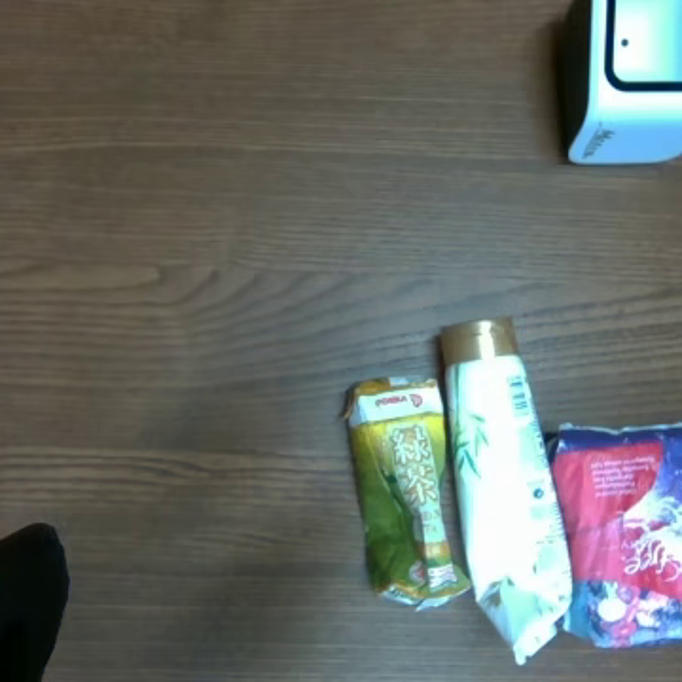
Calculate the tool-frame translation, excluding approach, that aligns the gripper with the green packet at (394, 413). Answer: 1.0 centimetres right, 13.0 centimetres down
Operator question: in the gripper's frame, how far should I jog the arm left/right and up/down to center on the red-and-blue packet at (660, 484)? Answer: 16.6 centimetres right, 16.1 centimetres down
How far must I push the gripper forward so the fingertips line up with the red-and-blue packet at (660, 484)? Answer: Approx. 21.7 centimetres
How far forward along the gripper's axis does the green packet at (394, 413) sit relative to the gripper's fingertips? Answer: Approx. 24.4 centimetres
